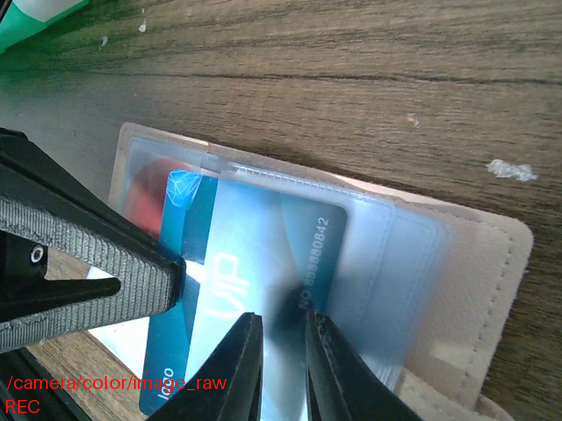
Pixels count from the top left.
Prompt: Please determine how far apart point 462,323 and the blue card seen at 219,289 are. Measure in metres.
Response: 0.067m

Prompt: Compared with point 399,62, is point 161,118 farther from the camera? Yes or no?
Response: yes

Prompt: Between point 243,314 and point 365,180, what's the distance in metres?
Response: 0.049m

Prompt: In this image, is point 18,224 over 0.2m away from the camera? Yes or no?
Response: no

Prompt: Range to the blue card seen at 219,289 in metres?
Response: 0.107m

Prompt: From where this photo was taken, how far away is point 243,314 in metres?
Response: 0.090m

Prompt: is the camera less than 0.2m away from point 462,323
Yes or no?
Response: yes

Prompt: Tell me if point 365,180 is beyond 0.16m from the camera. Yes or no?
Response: no

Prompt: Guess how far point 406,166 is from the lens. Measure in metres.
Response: 0.090m

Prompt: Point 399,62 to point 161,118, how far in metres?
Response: 0.101m

